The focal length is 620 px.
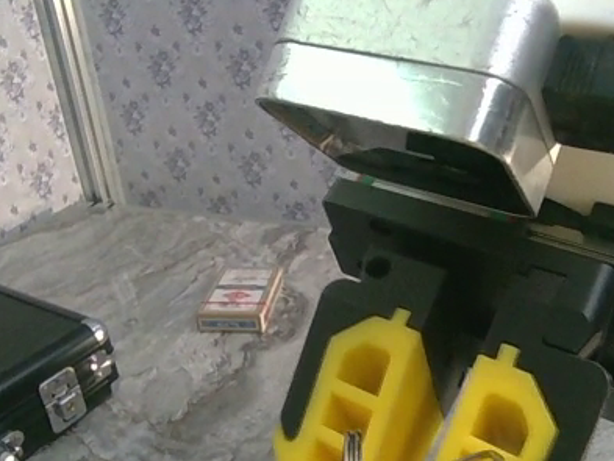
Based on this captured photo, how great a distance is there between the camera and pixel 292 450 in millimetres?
135

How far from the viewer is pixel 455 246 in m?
0.14

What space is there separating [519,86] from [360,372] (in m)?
0.08

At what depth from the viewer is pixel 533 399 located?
11.8 cm

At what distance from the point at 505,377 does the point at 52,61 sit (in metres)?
0.85

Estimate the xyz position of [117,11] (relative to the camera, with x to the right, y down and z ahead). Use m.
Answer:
(-0.240, -0.278, 0.813)

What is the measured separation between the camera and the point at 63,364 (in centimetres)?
41.0

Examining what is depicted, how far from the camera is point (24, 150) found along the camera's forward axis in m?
0.81

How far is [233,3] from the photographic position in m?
0.75

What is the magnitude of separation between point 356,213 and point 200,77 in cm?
70.2

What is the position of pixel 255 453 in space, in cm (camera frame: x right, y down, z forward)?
(-3.4, 14.6, 39.5)

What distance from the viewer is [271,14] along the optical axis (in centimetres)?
73.8

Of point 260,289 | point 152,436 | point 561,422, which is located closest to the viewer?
point 561,422

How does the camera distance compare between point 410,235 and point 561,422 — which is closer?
point 561,422

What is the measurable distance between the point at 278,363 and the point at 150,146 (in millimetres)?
495

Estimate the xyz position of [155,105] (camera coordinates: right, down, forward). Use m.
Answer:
(-0.203, -0.167, 0.850)

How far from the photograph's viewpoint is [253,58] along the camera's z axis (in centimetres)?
76.9

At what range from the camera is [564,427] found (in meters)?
0.12

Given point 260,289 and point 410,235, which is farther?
point 260,289

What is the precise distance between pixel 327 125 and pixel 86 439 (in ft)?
1.26

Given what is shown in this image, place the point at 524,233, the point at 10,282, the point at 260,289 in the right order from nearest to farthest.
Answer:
the point at 524,233 < the point at 260,289 < the point at 10,282

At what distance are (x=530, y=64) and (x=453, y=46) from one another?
1.1 cm

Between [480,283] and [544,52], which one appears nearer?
[544,52]
